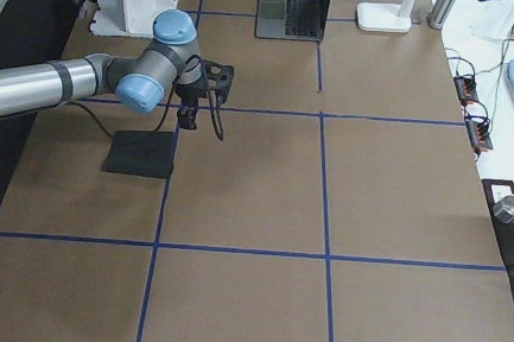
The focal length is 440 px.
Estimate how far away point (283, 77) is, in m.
1.316
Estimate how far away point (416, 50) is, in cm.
138.7
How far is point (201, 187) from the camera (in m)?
1.110
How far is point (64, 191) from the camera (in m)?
1.100
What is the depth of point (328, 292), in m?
0.960
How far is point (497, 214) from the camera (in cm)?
108.4
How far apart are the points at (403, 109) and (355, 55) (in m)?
0.238
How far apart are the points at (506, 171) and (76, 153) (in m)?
1.199
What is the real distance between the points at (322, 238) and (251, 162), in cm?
26.4
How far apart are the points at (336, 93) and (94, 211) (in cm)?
73.9
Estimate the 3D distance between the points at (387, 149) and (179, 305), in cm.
66.0
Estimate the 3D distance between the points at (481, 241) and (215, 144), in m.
0.688
